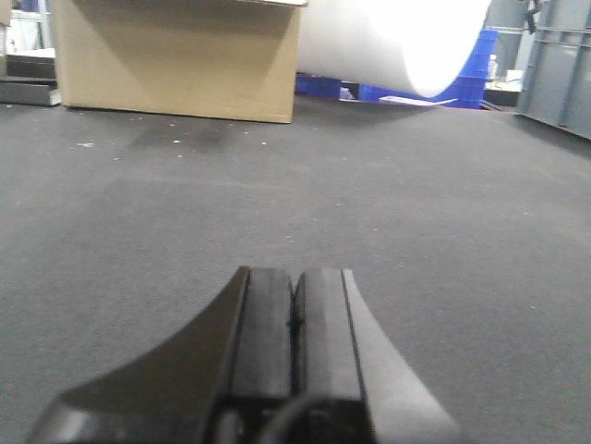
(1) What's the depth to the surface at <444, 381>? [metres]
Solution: Its depth is about 0.297 m.
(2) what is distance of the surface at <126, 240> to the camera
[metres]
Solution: 0.433 m from the camera.
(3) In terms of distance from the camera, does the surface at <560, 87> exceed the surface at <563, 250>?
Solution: Yes.
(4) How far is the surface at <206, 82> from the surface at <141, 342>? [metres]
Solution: 0.679 m
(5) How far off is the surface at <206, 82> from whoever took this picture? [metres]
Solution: Estimated at 0.896 m.
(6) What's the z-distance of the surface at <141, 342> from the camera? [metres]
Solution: The camera is 0.304 m from the surface at <141, 342>.
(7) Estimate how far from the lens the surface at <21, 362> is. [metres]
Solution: The depth is 0.280 m.
